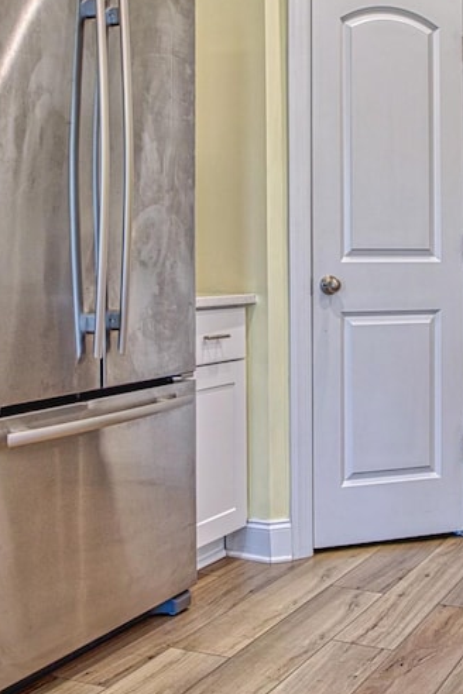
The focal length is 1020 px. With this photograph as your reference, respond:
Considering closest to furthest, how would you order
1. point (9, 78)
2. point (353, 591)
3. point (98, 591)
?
1. point (9, 78)
2. point (98, 591)
3. point (353, 591)

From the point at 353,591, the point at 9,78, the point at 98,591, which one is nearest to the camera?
the point at 9,78

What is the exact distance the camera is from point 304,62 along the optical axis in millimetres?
3339

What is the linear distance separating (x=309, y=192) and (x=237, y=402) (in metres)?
0.74

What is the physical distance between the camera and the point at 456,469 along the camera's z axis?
3.66 metres

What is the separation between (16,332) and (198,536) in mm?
1139

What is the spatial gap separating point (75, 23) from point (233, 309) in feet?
3.97

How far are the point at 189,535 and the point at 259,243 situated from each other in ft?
3.26

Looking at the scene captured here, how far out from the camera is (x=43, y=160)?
7.54ft

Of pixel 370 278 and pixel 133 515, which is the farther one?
pixel 370 278

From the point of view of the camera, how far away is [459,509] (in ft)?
12.1

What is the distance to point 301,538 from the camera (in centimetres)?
347

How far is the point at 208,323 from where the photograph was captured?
3.18 metres

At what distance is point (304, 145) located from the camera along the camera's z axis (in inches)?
132

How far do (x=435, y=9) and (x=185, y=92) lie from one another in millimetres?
1170

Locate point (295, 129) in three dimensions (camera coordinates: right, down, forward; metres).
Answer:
(0.21, -0.73, 3.35)

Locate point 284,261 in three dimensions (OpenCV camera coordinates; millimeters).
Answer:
(176, -285, 3382)

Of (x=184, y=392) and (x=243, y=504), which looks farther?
(x=243, y=504)

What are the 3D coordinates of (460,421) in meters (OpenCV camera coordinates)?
(0.82, 0.26, 3.65)

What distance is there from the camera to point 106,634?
265cm

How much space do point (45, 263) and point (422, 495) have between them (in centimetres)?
185

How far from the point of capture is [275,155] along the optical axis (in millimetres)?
3349
